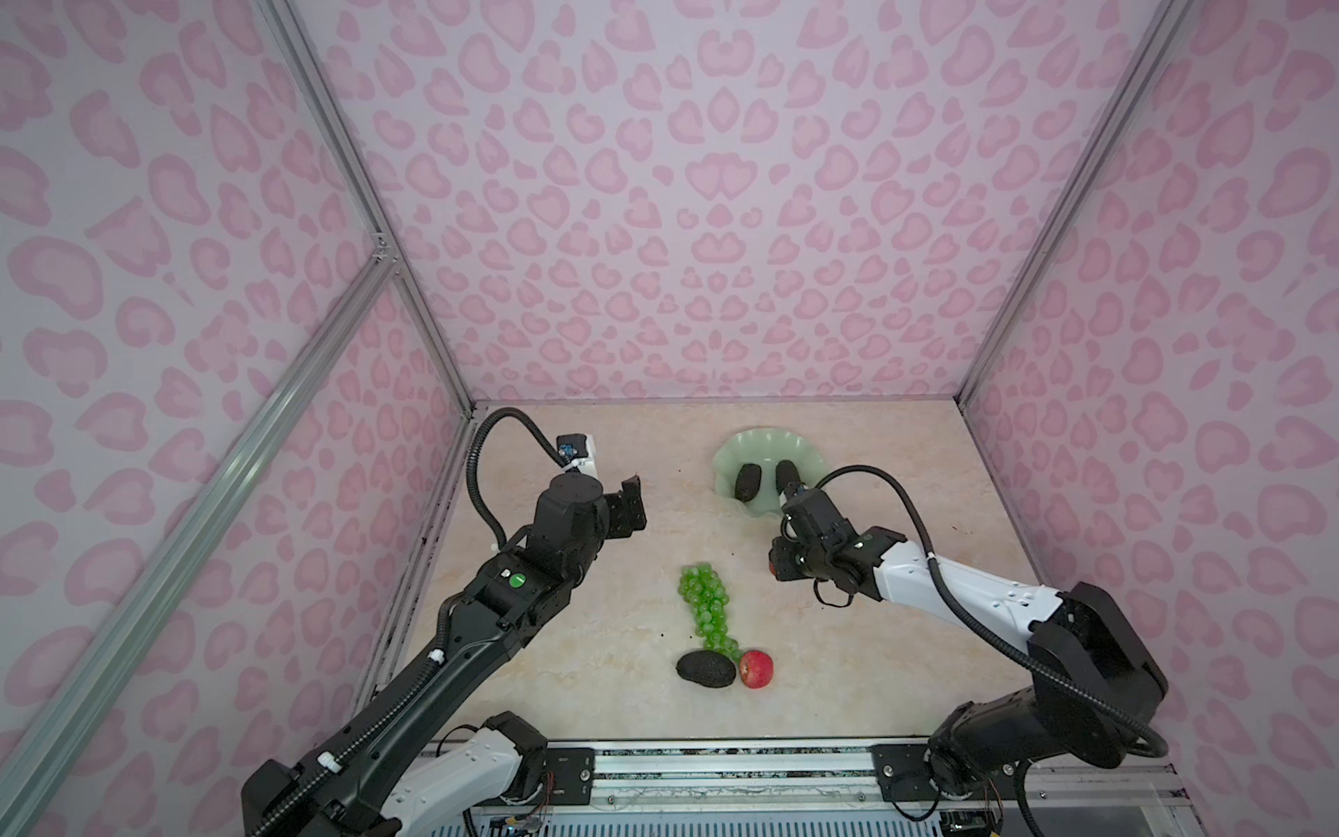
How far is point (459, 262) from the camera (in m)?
0.993
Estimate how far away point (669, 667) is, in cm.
84.7
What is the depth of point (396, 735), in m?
0.421
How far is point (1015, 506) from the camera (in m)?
1.092
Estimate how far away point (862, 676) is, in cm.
84.1
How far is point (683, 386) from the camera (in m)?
1.244
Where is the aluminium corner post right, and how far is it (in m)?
(1065, 208), 0.891 m
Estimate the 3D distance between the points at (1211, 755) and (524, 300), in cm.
130.7
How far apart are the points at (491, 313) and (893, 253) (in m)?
0.809
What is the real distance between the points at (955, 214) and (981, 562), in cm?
63.5
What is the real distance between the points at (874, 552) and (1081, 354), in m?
0.623
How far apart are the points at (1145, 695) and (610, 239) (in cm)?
95.7
